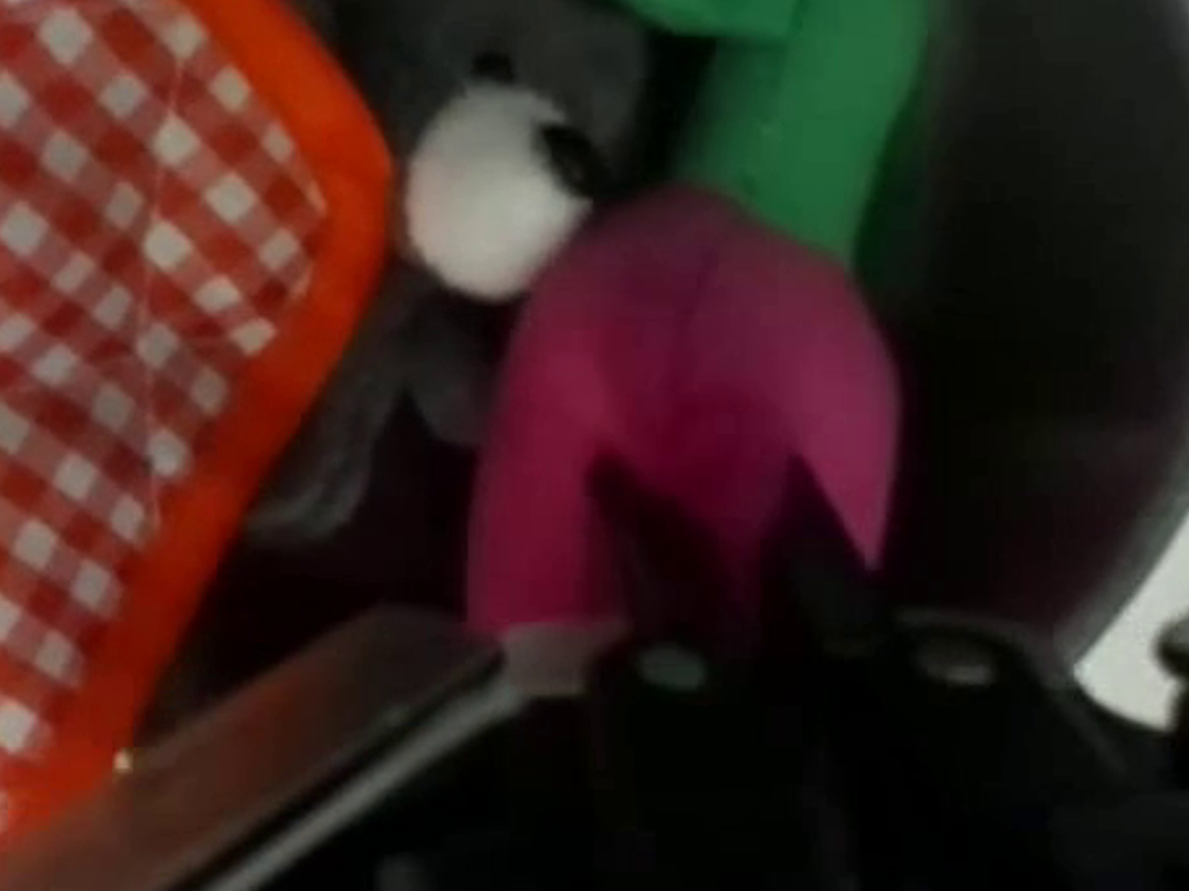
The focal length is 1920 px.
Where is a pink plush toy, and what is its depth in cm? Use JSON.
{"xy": [704, 369], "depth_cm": 16.2}
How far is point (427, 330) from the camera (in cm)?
18.7
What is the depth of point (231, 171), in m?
0.16
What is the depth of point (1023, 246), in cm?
19.4
